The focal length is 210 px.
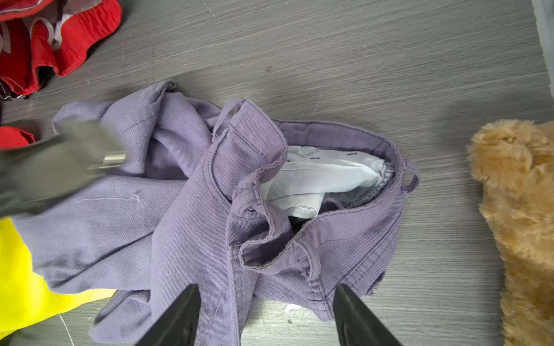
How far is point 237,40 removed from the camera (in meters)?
0.31

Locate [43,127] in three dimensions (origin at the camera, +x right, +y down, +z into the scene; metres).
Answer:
(-0.467, -0.084, 0.398)

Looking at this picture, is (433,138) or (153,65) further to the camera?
(153,65)

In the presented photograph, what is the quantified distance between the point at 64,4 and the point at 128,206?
1.021 feet

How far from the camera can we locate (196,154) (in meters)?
0.27

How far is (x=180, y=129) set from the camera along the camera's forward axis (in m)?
0.28

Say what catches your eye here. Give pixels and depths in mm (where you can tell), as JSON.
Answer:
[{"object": "belt", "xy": [51, 169]}, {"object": "counter", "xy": [337, 54], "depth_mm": 272}, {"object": "tan plush toy", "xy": [533, 213]}, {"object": "crumpled purple trousers", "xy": [242, 197], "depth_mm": 155}]

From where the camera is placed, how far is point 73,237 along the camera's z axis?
0.786 ft

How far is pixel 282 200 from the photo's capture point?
20.8cm

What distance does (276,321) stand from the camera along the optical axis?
0.827 ft

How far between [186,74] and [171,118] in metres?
0.09

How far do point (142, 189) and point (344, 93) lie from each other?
0.27 meters

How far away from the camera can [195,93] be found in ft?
1.05

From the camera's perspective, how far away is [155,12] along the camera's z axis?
359 mm

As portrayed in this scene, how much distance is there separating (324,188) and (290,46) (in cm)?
20.0

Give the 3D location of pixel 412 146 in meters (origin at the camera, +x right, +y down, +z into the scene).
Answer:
(0.154, -0.028, 0.239)

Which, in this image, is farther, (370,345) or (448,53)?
(448,53)

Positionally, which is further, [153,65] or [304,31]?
[153,65]
